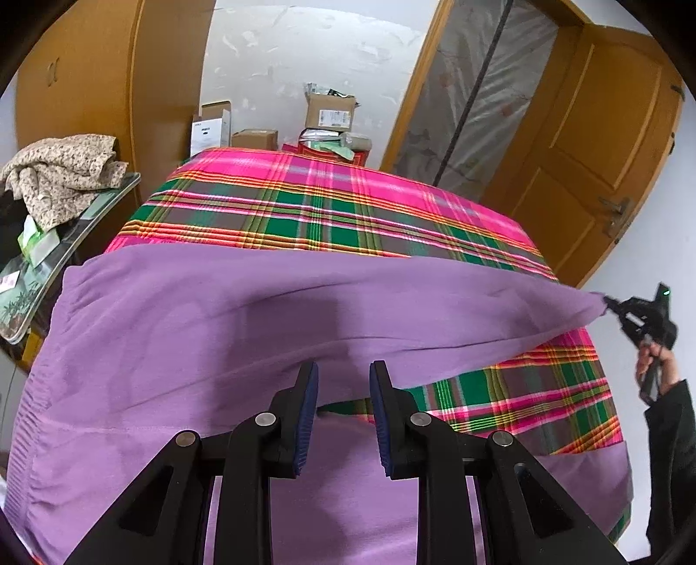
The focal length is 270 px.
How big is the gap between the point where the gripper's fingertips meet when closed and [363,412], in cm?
8.0

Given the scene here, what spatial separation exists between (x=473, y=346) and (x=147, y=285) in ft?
1.027

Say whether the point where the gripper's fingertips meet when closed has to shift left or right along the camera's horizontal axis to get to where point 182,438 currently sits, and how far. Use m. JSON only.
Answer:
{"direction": "left", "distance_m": 0.049}

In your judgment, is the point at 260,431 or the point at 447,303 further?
the point at 447,303

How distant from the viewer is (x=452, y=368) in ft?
0.742

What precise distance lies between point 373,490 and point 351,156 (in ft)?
3.371

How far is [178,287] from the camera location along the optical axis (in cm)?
20.0

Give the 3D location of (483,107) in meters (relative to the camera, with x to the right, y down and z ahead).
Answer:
(0.818, -1.146, 1.146)

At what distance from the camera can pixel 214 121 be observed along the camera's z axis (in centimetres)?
87.9

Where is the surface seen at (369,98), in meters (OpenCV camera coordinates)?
(0.104, -0.905, 0.959)

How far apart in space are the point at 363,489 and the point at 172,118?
1.230m

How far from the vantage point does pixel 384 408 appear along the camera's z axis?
84 mm

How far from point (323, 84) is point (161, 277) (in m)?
1.162

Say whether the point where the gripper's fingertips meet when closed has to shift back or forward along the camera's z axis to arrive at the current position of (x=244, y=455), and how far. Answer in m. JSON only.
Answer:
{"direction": "back", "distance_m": 0.070}

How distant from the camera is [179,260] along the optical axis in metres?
0.212

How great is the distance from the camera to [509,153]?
130.4 cm

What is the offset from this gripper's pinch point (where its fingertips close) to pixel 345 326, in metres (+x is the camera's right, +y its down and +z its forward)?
(0.000, -0.012, 0.087)

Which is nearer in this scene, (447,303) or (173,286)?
(173,286)

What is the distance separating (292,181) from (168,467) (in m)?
0.416

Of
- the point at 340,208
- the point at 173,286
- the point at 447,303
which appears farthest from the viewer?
the point at 340,208

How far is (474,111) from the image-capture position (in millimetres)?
1176

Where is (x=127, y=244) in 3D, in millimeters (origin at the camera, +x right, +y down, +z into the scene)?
(-253, -64, 229)

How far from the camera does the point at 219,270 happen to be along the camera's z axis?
0.718 ft

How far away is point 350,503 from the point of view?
13.8cm

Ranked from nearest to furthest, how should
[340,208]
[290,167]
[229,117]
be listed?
[340,208], [290,167], [229,117]

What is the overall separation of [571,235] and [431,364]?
1144 mm
